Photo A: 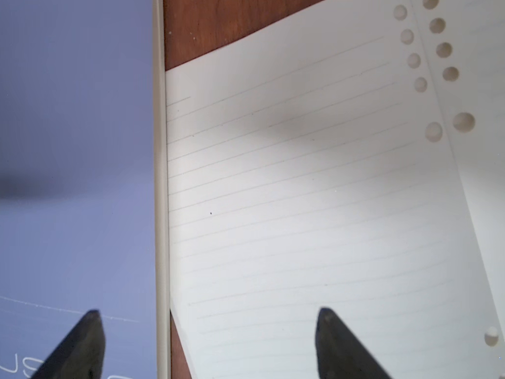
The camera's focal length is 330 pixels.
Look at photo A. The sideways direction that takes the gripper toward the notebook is left.
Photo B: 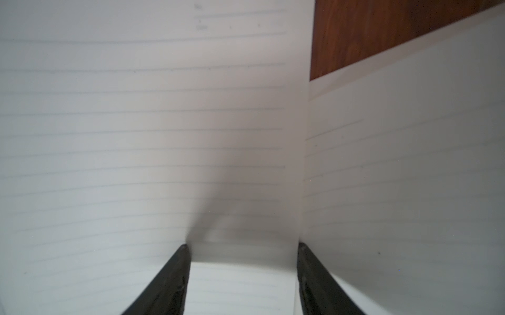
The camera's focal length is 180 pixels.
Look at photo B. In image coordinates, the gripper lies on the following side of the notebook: right.
